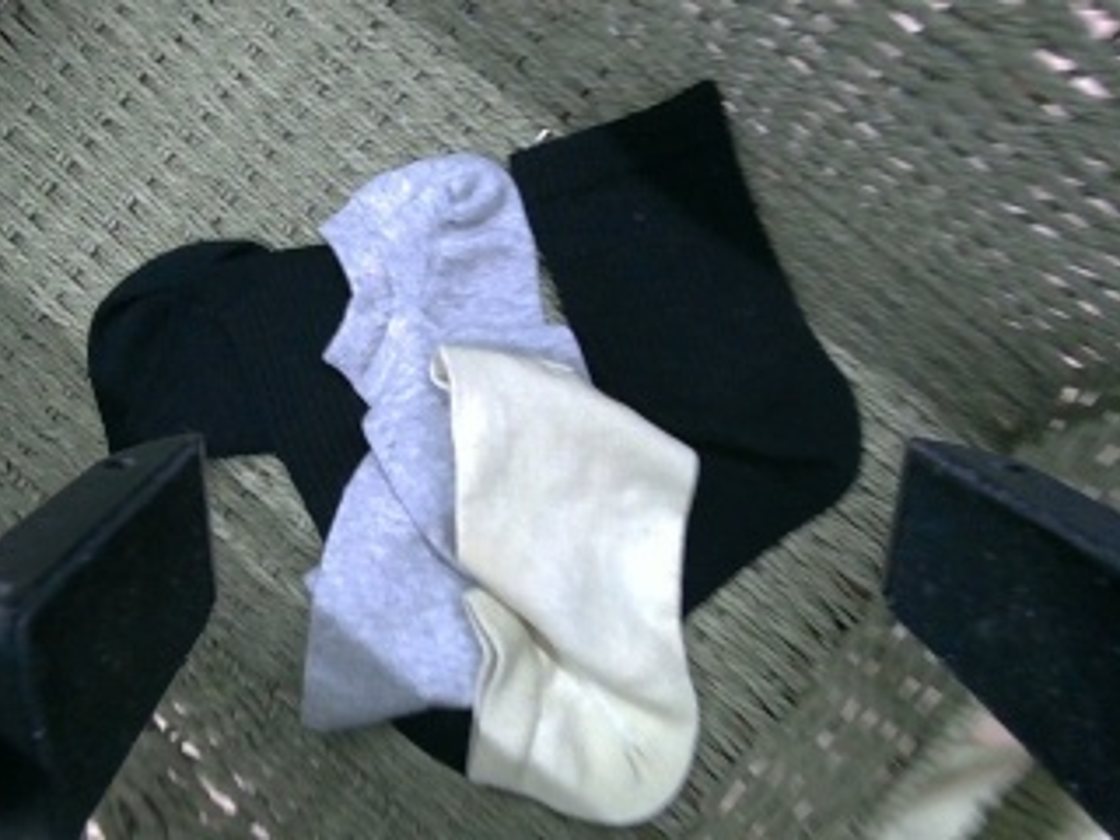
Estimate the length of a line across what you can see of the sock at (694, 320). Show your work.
Actual size ≈ 14.6 cm
Edges: (615, 124), (783, 536)
Size in the image = √((783 − 615)² + (536 − 124)²) = 445 px
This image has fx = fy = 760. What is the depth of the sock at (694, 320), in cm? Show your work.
Depth = focal length × actual size ÷ size in the image = 760 × 14.6 ÷ 445 = 24.9 cm
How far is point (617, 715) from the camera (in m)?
0.242
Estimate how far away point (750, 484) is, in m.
0.246
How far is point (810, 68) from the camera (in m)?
0.211
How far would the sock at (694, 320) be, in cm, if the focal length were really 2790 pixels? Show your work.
Depth = focal length × actual size ÷ size in the image = 2790 × 14.6 ÷ 445 = 91.5 cm
